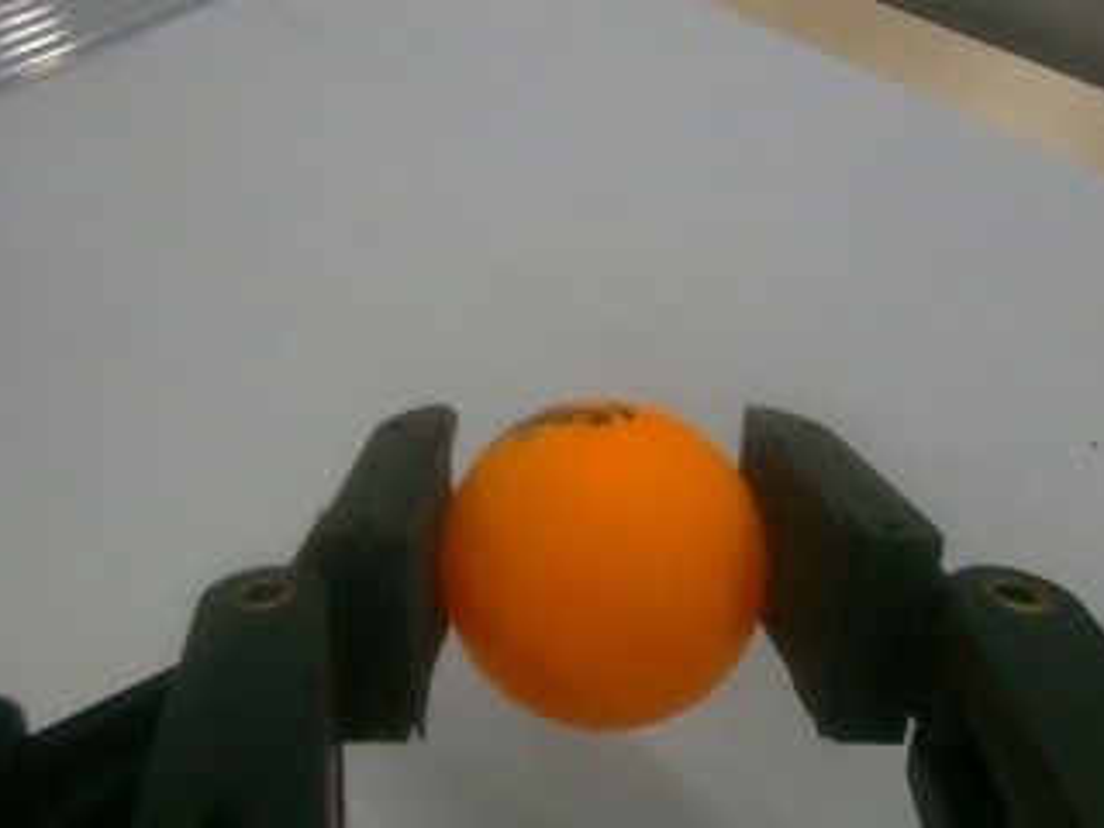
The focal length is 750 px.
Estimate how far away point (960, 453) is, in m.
0.190
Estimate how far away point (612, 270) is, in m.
0.224
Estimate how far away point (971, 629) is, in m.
0.061
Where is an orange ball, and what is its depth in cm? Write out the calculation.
Location: (605, 536)
Endpoints: (603, 401), (603, 726)
Size in pixels = 726 - 401 = 325 px
Real size: about 3.3 cm
Depth = focal length * real size / size in pixels = 750 * 3.3 / 325 = 7.6 cm
